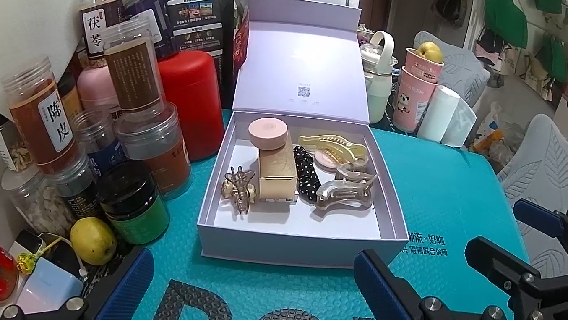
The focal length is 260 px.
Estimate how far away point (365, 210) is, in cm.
32.7
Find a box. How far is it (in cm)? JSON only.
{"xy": [300, 74], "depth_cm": 41.1}
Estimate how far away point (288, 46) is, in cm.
43.1
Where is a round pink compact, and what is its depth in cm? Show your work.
Pixel: (267, 133)
Edges: (249, 133), (287, 133)
Size in pixels = 287 - 249 = 38 px
True size ≈ 4.7 cm
Depth = focal length · true size / size in pixels = 260 · 4.7 / 38 = 32.2 cm
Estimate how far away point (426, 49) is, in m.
0.370
